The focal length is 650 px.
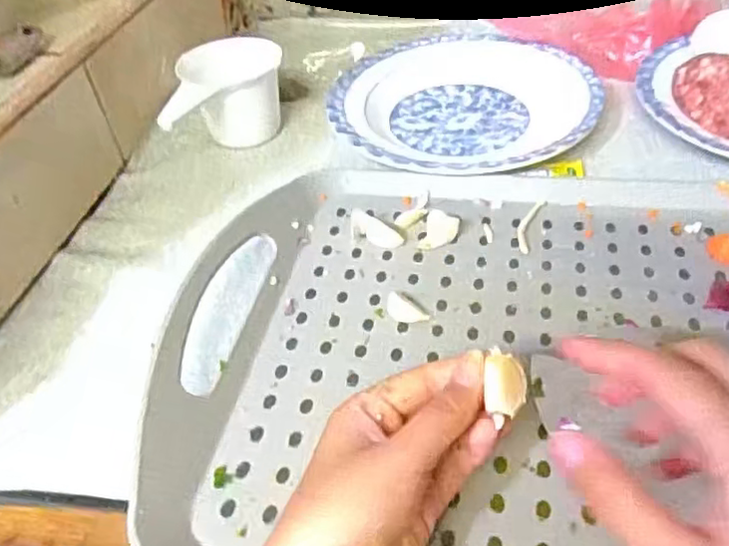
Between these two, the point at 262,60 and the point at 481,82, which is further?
the point at 481,82

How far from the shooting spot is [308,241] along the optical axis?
44.8cm

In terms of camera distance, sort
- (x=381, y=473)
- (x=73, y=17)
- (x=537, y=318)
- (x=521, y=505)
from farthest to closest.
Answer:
(x=73, y=17), (x=537, y=318), (x=521, y=505), (x=381, y=473)

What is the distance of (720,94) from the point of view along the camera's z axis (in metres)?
0.468

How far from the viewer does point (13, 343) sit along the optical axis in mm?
411

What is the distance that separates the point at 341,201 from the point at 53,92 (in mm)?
208

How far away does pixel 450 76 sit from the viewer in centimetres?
58.8

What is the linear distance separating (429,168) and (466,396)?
0.765 feet

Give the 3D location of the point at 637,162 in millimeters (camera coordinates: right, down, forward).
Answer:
(207, -84, 482)

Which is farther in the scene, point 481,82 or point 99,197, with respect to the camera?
point 481,82

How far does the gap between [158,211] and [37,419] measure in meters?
0.179

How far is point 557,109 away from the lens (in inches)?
20.94

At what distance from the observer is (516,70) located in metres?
0.576

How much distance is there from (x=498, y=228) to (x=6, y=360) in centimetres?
31.7

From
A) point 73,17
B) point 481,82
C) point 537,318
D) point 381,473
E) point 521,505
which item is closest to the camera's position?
point 381,473

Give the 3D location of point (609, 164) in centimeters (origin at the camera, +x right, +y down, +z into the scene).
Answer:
(18.6, -8.2, 48.4)

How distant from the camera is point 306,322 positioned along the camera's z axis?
0.398 metres

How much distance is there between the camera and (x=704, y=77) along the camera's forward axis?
0.476 m

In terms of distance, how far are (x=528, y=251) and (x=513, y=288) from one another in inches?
1.33

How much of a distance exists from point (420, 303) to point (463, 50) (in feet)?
0.987

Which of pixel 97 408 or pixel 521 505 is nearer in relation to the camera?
pixel 521 505

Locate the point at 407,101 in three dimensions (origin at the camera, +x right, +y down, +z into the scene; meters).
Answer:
(0.038, -0.152, 0.576)

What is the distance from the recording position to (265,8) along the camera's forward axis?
2.384 ft
